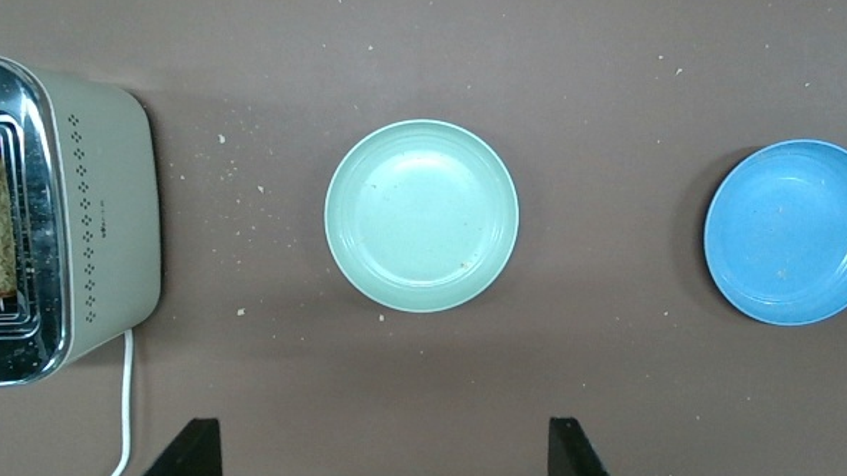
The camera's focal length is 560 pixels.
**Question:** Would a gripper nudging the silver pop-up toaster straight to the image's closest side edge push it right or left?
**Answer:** Left.

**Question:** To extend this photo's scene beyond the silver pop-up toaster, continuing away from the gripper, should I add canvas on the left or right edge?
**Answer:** Left.

